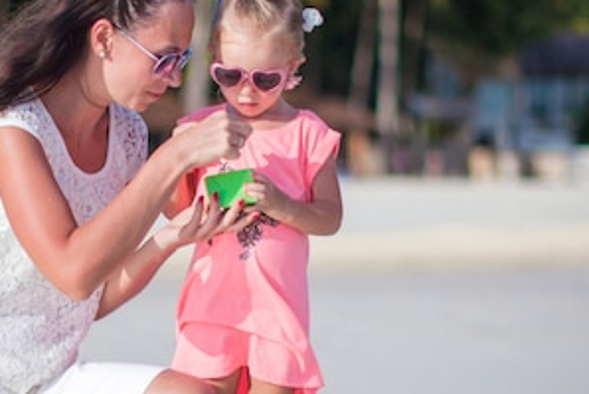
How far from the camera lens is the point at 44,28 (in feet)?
8.24

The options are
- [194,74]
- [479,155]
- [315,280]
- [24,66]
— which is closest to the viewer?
[24,66]

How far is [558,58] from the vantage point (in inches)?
1794

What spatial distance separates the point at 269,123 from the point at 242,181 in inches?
15.6

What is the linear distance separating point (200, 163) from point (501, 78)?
4343 centimetres

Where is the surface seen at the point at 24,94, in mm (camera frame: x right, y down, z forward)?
(-595, -227, 2510)

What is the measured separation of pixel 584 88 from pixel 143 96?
45.1 metres

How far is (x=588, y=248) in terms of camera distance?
11874 millimetres

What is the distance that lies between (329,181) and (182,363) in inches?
22.2

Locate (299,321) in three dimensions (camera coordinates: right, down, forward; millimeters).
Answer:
(11, 292, 2684)

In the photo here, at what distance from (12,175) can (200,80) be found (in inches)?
1030

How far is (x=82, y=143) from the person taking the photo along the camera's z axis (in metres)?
2.66

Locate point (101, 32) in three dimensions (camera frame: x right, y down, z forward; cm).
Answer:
(-42, -36, 252)

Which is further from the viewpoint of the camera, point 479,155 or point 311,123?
point 479,155

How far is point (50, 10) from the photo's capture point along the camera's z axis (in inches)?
99.3

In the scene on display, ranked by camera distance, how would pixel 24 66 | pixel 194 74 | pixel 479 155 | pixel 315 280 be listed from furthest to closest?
pixel 479 155 → pixel 194 74 → pixel 315 280 → pixel 24 66

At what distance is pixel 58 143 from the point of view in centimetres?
251

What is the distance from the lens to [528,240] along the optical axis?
42.1 feet

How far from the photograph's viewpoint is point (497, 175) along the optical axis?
3427cm

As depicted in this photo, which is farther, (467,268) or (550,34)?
(550,34)

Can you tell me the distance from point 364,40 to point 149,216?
3289cm

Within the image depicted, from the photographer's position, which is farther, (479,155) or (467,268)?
(479,155)

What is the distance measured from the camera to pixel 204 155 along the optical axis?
2335 mm
